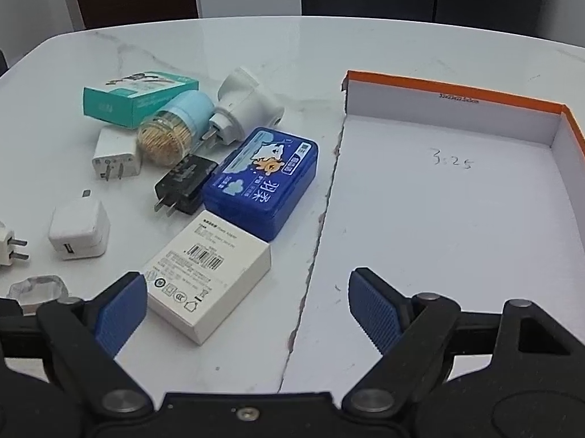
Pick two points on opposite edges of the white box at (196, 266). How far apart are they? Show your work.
Actual span ≈ 6.3 cm
Opposite edges: (169, 242), (238, 303)
Span in the image = √((238 - 169)² + (303 - 242)²) = 92 px
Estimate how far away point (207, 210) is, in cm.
32.9
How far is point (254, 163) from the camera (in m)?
0.33
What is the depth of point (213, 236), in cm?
28.9
